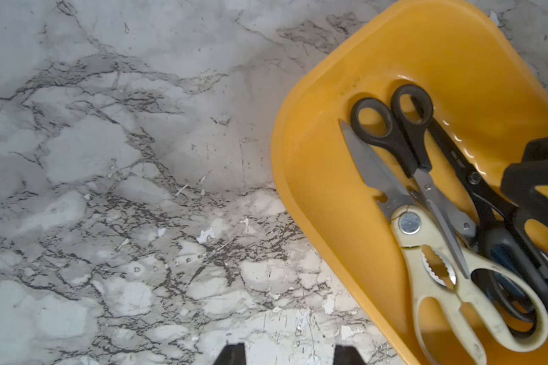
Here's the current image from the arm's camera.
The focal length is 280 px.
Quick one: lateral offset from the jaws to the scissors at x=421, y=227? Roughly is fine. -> Roughly 4in to the right.
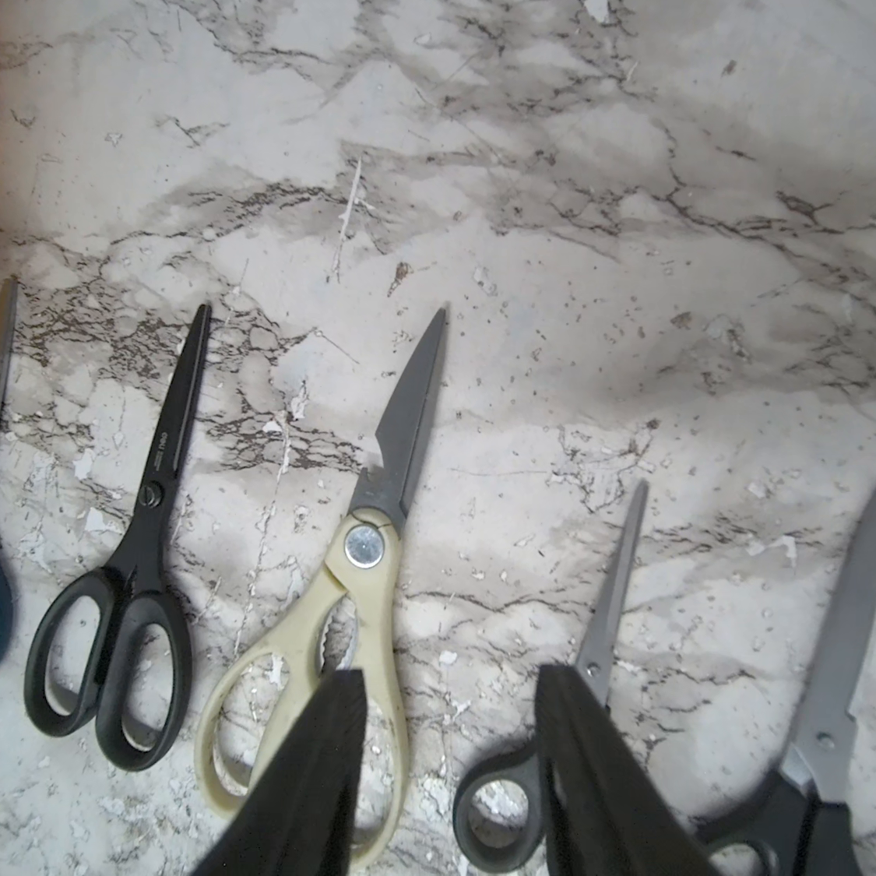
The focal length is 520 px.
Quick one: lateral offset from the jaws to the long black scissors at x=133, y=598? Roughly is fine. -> Roughly 5in to the left.
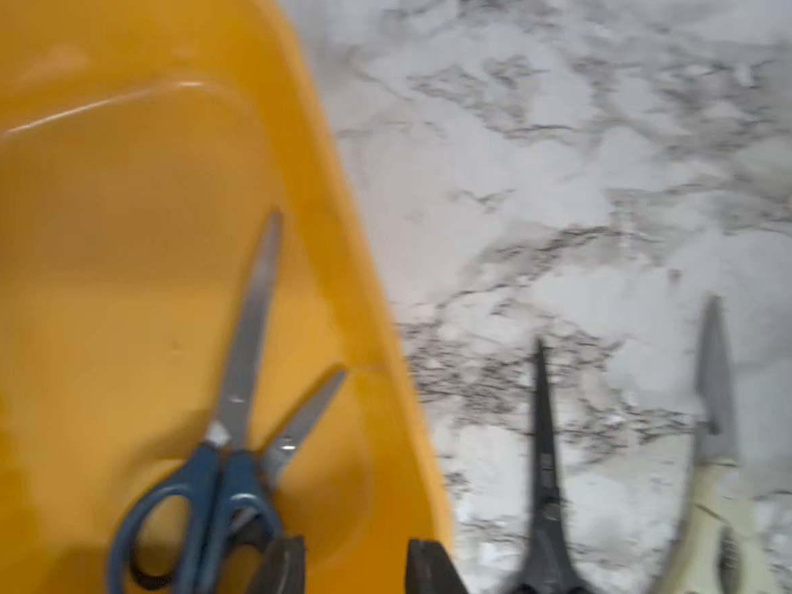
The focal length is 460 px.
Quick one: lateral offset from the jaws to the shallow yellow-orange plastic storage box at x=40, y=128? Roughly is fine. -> Roughly 5in to the left.
